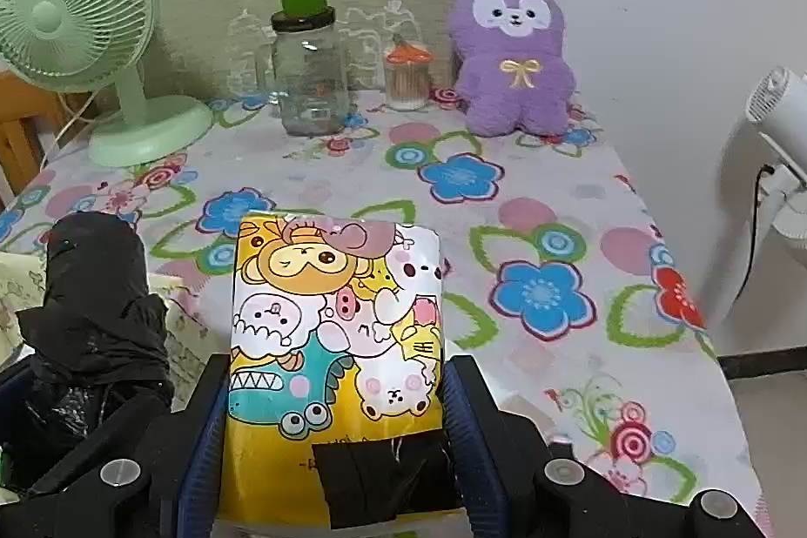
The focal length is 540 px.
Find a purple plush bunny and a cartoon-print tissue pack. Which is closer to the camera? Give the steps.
Purple plush bunny: pixel (516, 78), depth ≈ 54.1 cm
Cartoon-print tissue pack: pixel (337, 303), depth ≈ 11.8 cm
Comparison: 11.8 < 54.1
Closer to the camera: cartoon-print tissue pack
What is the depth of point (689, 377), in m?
0.294
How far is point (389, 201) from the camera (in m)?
0.493
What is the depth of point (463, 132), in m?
0.587
